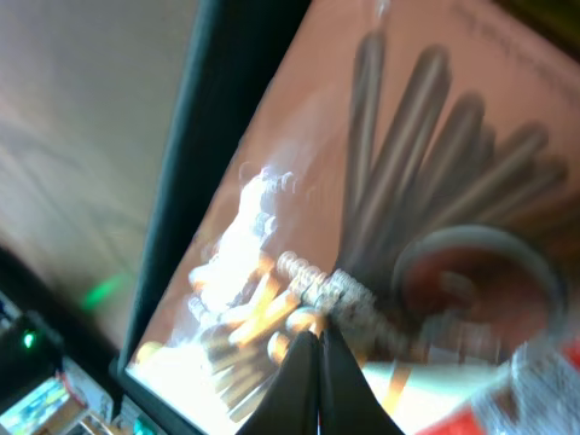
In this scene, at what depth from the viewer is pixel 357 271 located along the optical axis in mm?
96

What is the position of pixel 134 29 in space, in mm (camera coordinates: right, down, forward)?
(-70, -85, 180)

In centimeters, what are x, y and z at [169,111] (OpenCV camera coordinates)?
(-5.7, -5.1, 19.2)

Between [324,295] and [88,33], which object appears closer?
[324,295]

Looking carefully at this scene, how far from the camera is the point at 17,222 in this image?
365mm

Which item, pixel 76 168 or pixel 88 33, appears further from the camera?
pixel 76 168

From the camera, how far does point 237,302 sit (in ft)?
0.38

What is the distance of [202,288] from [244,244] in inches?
0.88

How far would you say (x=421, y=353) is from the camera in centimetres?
9.7

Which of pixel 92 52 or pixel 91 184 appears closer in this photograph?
pixel 92 52

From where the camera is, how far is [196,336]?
126 millimetres

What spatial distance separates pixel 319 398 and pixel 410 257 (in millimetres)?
38

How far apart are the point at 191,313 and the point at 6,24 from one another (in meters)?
0.22

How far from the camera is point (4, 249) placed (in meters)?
0.42

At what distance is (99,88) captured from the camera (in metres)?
0.21

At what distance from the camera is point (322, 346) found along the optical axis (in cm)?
8.5

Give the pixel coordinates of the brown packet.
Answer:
[438, 230]

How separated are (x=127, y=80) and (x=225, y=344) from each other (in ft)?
0.47
